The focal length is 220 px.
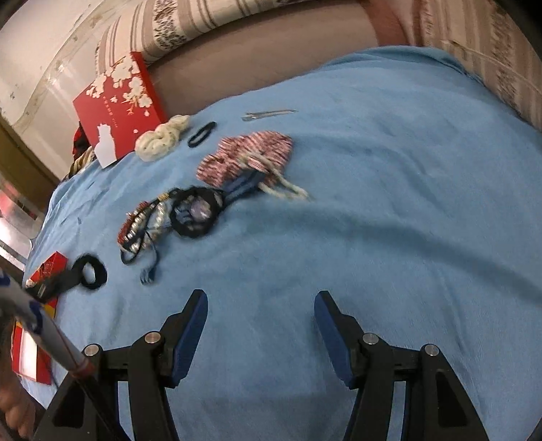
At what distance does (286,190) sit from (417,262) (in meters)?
0.127

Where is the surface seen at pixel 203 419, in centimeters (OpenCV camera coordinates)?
(-4.5, 13.7, 10.1)

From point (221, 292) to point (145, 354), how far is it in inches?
4.19

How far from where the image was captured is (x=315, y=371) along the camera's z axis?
0.353 feet

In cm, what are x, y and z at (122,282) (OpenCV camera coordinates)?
(-17.1, 6.9, 20.8)

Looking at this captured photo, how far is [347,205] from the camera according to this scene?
0.164 meters

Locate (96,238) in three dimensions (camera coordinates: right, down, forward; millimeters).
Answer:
(-288, 24, 282)

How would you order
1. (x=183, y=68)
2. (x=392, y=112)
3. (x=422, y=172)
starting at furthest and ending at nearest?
(x=183, y=68)
(x=392, y=112)
(x=422, y=172)

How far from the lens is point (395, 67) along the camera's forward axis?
0.301m

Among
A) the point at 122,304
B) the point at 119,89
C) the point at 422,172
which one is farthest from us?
the point at 119,89

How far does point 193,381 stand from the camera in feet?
0.401

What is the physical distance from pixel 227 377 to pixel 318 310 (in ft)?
0.264

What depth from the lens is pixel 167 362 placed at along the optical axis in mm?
59

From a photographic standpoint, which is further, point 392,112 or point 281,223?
point 392,112

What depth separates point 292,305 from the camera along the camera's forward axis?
0.458 feet

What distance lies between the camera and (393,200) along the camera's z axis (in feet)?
0.502

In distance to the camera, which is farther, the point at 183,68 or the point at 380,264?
the point at 183,68

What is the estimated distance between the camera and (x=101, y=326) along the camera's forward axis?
0.583ft

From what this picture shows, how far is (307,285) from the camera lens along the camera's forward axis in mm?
145

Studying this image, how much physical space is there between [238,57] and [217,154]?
34.8 centimetres

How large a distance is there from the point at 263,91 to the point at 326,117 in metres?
0.222

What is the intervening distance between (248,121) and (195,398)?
0.339 meters
